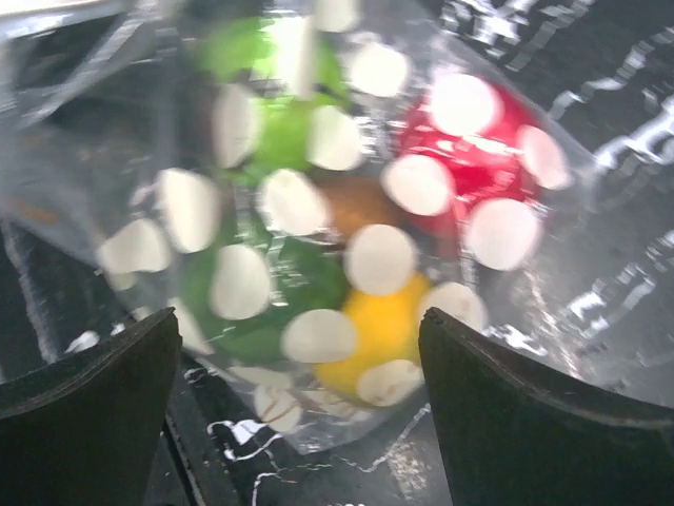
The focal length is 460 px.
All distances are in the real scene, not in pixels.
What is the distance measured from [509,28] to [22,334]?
1.312 feet

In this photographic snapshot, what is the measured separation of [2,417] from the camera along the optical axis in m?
0.059

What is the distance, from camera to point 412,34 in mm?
281

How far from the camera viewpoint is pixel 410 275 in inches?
7.61

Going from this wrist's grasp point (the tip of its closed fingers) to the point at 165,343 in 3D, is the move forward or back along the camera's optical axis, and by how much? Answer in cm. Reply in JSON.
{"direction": "back", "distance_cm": 1.8}

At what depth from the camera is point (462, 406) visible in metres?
0.111

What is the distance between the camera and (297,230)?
181mm

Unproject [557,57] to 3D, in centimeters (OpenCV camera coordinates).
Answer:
(12.1, -10.8, 26.1)

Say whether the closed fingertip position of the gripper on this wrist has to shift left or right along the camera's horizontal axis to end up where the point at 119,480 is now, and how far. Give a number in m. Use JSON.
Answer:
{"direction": "left", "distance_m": 0.035}

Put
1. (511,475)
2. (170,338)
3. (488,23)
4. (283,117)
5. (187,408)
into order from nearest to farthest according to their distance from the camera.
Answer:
(511,475) < (170,338) < (283,117) < (488,23) < (187,408)

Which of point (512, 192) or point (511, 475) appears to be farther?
point (512, 192)

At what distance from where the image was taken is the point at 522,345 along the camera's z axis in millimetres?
256

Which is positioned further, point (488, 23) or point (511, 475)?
point (488, 23)

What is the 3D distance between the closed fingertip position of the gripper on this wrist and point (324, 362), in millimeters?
55

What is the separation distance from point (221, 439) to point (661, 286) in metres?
0.269

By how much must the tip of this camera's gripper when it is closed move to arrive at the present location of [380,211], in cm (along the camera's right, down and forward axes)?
(3.1, -3.8, 4.3)

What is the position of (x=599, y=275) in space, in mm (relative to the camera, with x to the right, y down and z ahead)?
(138, 12, 250)

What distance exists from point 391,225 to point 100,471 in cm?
13.7

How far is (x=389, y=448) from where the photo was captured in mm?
269

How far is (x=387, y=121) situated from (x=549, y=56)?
12.7cm

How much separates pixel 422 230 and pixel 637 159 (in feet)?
0.451

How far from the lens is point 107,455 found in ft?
0.299

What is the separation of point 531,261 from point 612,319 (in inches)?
1.93

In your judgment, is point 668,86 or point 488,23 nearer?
point 668,86

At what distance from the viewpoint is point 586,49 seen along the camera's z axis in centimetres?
25.8

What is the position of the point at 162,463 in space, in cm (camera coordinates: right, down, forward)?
(-12.1, 14.6, 30.6)

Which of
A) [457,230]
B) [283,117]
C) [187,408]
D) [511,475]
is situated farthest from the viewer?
[187,408]
